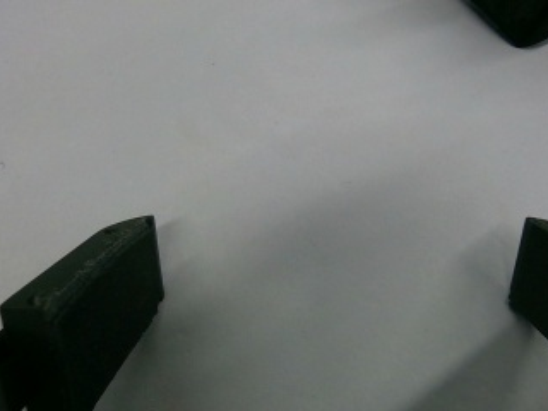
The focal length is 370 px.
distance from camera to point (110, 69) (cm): 14.3
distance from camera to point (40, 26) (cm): 15.6
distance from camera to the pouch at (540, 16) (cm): 12.7
